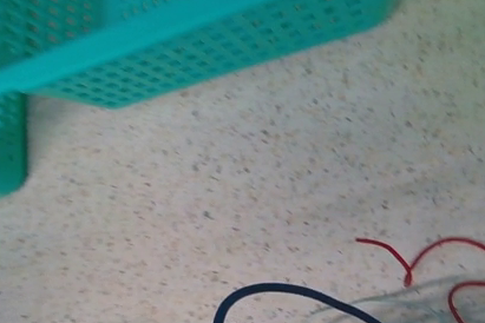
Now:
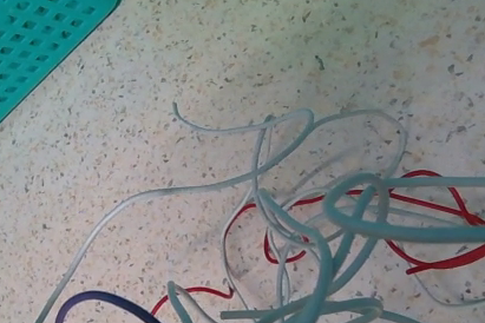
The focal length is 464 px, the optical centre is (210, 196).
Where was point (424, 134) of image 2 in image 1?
out of view
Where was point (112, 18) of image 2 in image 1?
[364, 36]
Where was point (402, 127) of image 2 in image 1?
out of view
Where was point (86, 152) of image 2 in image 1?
[286, 159]
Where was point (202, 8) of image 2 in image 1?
[482, 70]
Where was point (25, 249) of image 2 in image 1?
[174, 227]
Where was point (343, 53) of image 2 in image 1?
out of view
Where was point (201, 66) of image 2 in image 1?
[461, 129]
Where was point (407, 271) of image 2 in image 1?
out of view
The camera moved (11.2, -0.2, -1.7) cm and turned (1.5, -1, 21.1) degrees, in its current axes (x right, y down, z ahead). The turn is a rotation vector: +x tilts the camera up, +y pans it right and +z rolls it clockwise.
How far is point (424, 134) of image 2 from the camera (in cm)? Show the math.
In image 1: out of view, so can't triangulate
Depth: about 18.3 cm
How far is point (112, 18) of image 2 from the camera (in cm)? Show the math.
In image 1: (364, 36)
Lens distortion: small
Corrected for the turn = (364, 36) rotated by (-1.5, 1, -21.1) degrees = (306, 3)
Shift in x = 306 - 112 = 194 px
Pixels from centre = 306 - 210 = 96 px
Depth = (focal length * move right - pixels from centre * move ahead) / shift = (464 * 11.2 - 96 * (-1.7)) / 194 = (5196.8 - (-163.2)) / 194 = 5360 / 194 = 27.6 cm
